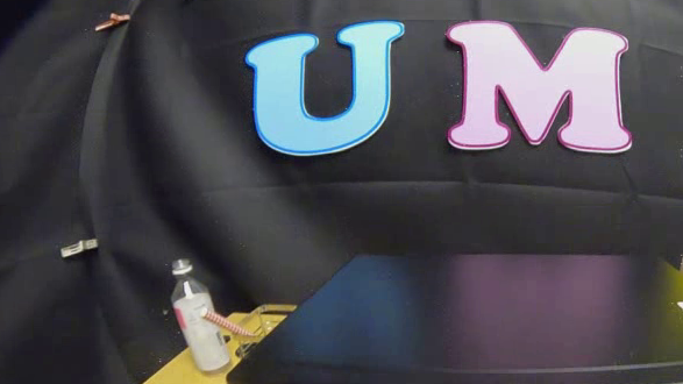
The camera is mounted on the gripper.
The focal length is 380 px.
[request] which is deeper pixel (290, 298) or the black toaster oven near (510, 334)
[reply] pixel (290, 298)
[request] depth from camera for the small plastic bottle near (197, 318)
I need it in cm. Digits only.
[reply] 48.5
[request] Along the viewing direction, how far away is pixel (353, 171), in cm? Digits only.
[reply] 73.2
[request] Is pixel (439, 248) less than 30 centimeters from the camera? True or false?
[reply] False.
